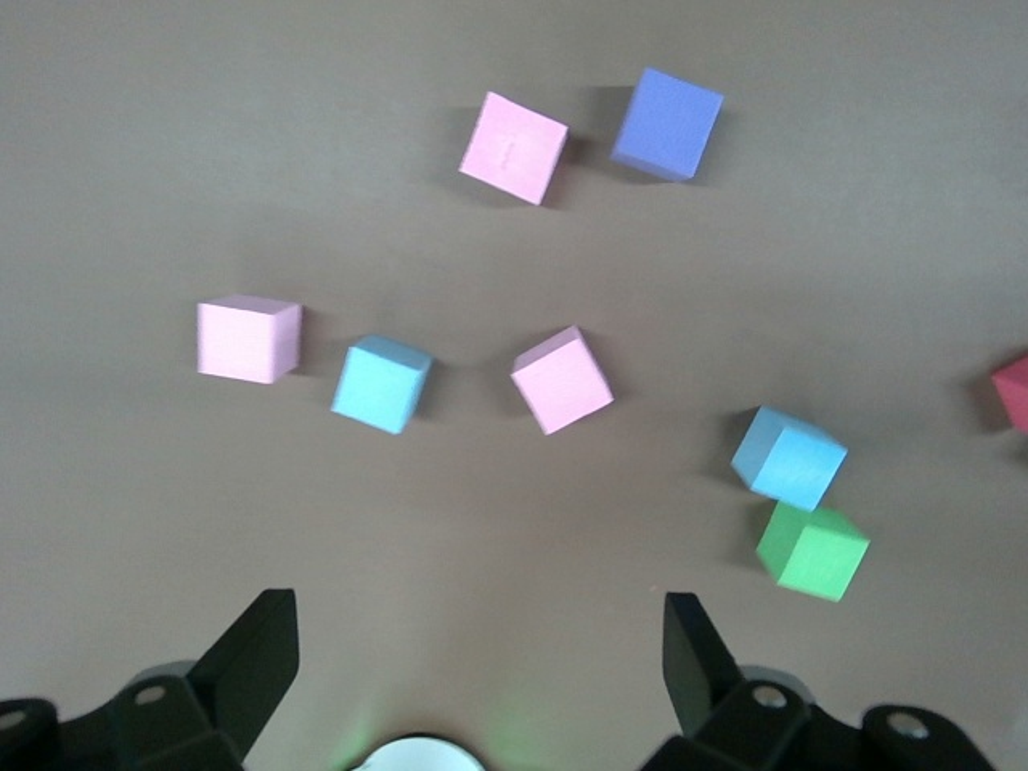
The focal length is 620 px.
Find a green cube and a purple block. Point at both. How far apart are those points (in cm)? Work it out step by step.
Green cube: at (811, 550), depth: about 54.3 cm
Purple block: at (248, 336), depth: about 51.2 cm
Gap across the image: about 51.5 cm
Depth gap = 54.3 - 51.2 = 3.1 cm
Straight-line distance = sqrt(gap across the image^2 + depth gap^2) = sqrt(51.5^2 + 3.1^2) = 51.6 cm
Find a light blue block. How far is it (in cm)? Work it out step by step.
Position in the image: (383, 376)
Opposite edges: (343, 369), (419, 396)
Size in the image = sqrt((419 - 343)^2 + (396 - 369)^2) = 81 px
Actual size: about 6.6 cm
Distance = focal length * actual size / size in the image = 620 * 6.6 / 81 = 50.5 cm
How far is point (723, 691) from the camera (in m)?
0.114
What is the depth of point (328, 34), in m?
0.502
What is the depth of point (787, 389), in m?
0.565
